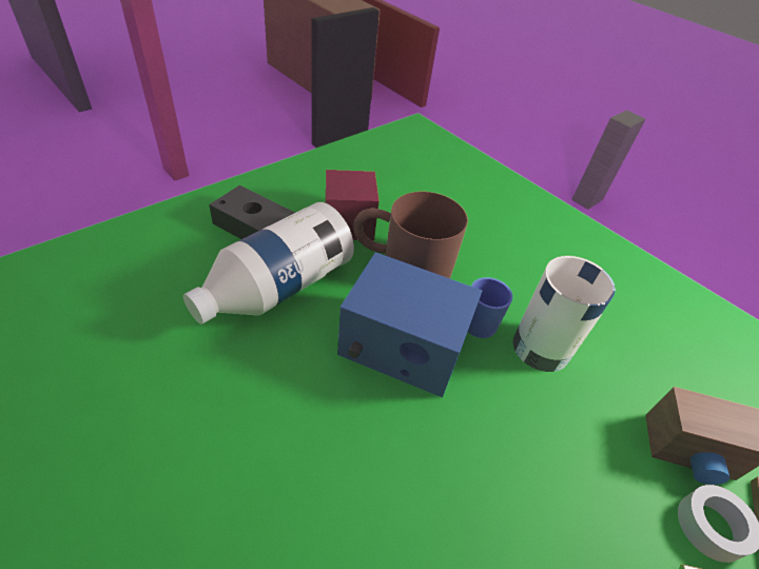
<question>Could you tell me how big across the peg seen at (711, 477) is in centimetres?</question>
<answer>2.4 cm.</answer>
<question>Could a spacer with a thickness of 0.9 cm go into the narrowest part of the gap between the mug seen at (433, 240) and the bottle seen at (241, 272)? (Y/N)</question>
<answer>Y.</answer>
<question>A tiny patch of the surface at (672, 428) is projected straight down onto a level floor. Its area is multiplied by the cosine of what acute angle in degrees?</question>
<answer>90°.</answer>
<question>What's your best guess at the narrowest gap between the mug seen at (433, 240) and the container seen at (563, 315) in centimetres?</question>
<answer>8.6 cm.</answer>
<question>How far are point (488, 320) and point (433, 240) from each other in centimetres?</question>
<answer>9.1 cm.</answer>
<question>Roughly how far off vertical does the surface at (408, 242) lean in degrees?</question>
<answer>0°.</answer>
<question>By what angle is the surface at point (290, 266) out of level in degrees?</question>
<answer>54°.</answer>
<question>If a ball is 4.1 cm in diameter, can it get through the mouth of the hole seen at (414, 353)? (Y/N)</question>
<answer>N.</answer>
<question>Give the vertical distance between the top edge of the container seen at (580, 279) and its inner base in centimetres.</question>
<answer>9.2 cm.</answer>
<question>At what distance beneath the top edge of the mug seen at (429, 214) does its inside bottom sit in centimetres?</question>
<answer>7.5 cm.</answer>
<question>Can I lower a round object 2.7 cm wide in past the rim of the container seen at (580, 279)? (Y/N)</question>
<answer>Y.</answer>
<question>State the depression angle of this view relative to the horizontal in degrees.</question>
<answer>46°.</answer>
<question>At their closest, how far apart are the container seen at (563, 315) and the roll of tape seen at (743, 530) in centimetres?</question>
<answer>13.5 cm.</answer>
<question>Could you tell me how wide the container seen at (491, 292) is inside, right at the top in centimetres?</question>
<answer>3.5 cm.</answer>
